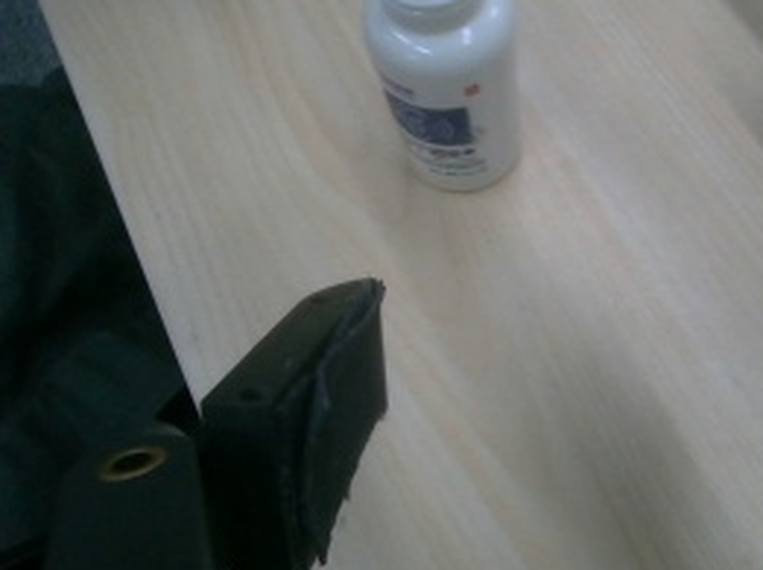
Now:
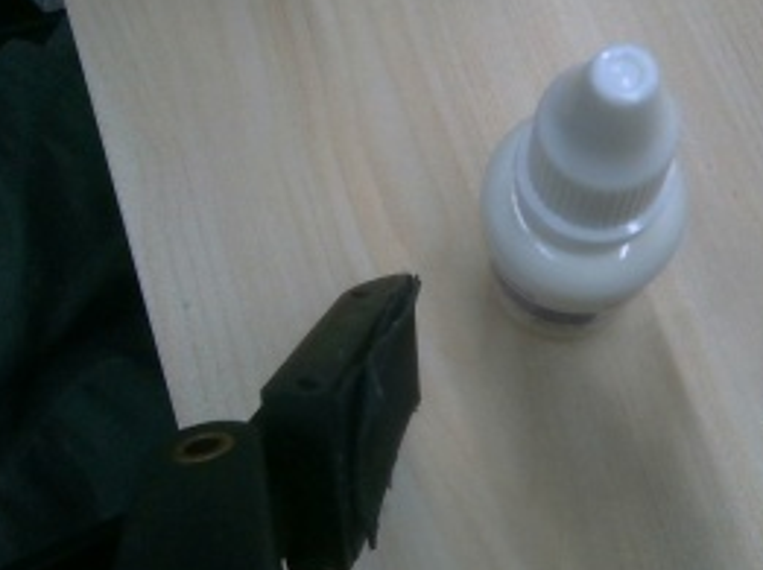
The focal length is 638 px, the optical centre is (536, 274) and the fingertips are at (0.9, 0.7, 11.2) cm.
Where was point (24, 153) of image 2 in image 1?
[12, 159]
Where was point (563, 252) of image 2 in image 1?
[419, 32]
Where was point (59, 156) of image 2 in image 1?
[40, 161]
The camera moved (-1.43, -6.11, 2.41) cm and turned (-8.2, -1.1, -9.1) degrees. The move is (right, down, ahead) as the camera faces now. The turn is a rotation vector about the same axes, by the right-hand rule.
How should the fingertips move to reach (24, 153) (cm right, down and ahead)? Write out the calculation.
Same point in image 1: (12, 159)
Lens distortion: small
With the camera's turn undone = (12, 159) rotated by (8.2, 1.1, 9.1) degrees = (41, -20)
Shift in y = -20 - 153 = -173 px
Pixels from centre = -20 - 274 = -294 px
Depth = (focal length * move down - pixels from centre * move ahead) / shift = (638 * (-6.11) - (-294) * 2.41) / (-173) = (-3898.18 - (-708.54)) / (-173) = -3189.64 / (-173) = 18.4 cm
Right of the camera = (x - centre x) * depth / focal length = (24 - 536) * 18.4 / 638 = -14.8 cm
Down from the camera = (y - centre y) * depth / focal length = (153 - 274) * 18.4 / 638 = -3.5 cm
Offset = (right, down, depth) - fingertips = (-14.8, -3.5, 18.4) - (0.9, 0.7, 11.2) = (-15.7, -4.2, 7.2) cm
Between the fingers? no
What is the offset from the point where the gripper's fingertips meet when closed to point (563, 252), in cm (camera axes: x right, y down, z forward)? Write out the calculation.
Same point in image 1: (419, 32)
Lens distortion: small
With the camera's turn undone = (419, 32) rotated by (8.2, 1.1, 9.1) degrees = (474, -94)
Shift in y = -94 - 252 = -346 px
Pixels from centre = -94 - 274 = -368 px
Depth = (focal length * move down - pixels from centre * move ahead) / shift = (638 * (-6.11) - (-368) * 2.41) / (-346) = (-3898.18 - (-886.88)) / (-346) = -3011.3 / (-346) = 8.7 cm
Right of the camera = (x - centre x) * depth / focal length = (563 - 536) * 8.7 / 638 = 0.4 cm
Down from the camera = (y - centre y) * depth / focal length = (252 - 274) * 8.7 / 638 = -0.3 cm
Offset = (right, down, depth) - fingertips = (0.4, -0.3, 8.7) - (0.9, 0.7, 11.2) = (-0.5, -1.0, -2.5) cm
Between the fingers? maybe
